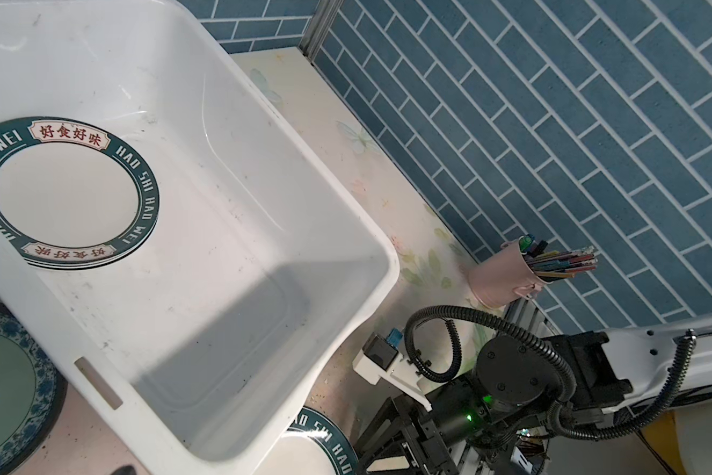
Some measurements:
Operator: The pink cup: which way does the white plastic bin @ 194,335 have to move to get there, right or left?
Robot: right
Operator: Does the pink cup have to move farther from or closer to the camera to get to the white plastic bin @ 194,335?
Robot: closer
Operator: Is the pink cup skinnier than 300 millimetres?
Robot: yes
